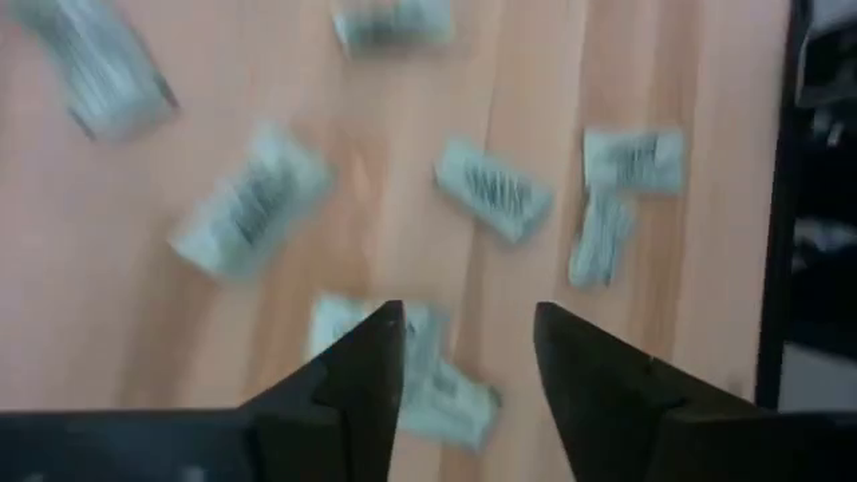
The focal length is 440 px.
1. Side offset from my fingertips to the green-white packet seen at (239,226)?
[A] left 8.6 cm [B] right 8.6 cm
A
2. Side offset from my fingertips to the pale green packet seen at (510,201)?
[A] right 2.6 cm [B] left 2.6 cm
A
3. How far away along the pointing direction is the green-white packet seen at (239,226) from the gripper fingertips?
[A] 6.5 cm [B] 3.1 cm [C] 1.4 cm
A
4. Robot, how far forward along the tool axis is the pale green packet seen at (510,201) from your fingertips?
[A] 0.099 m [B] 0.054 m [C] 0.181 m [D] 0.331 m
A
